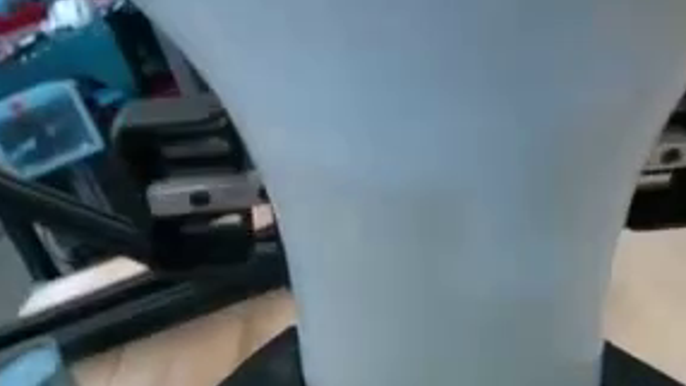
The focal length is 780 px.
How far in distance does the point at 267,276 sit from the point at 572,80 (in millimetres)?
478

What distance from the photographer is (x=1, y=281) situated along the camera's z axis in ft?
9.595

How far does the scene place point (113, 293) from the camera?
580 millimetres

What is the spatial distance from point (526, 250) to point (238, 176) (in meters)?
0.170

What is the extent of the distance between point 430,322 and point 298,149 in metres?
0.020

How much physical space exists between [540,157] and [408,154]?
0.037 ft

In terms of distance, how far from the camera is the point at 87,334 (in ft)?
1.780

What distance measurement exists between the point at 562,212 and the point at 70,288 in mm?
649

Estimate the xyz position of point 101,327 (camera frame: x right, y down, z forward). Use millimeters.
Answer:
(-168, 94, 543)

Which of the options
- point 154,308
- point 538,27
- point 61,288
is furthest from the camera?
point 61,288

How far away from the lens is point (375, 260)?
0.072 metres

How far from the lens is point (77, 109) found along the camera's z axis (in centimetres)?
230.0

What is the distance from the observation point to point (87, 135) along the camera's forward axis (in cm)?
236.2

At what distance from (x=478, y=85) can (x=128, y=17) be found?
236.2cm

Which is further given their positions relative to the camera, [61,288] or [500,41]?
[61,288]

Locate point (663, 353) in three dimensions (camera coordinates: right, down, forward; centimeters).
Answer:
(13.9, 7.0, 33.1)

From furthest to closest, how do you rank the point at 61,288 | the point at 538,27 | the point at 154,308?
the point at 61,288 > the point at 154,308 > the point at 538,27

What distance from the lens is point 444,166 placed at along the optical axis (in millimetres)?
66

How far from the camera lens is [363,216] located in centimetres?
7.1

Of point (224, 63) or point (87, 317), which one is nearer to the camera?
point (224, 63)

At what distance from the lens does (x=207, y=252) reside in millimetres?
253

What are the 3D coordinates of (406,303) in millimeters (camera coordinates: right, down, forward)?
(6, 10, 73)

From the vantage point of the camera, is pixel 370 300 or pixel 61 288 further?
pixel 61 288
